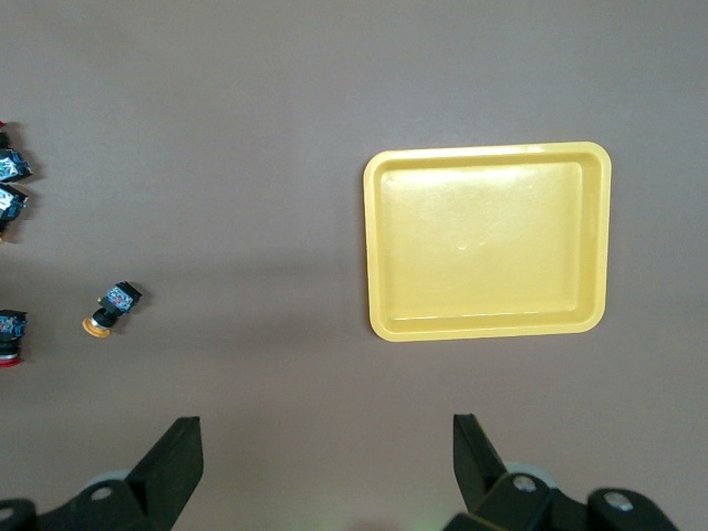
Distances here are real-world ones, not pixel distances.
The spot at pixel (413, 43) lies at a distance from the spot at pixel (488, 377) of about 49 cm.
The spot at pixel (318, 372) lies at roughly 64 cm from the camera.
The spot at pixel (679, 466) and the spot at pixel (312, 331) are 62 cm apart.
From the look of it, the spot at pixel (312, 331) is 63 cm from the camera.
From the lens, the spot at pixel (101, 493) is about 10 cm away.
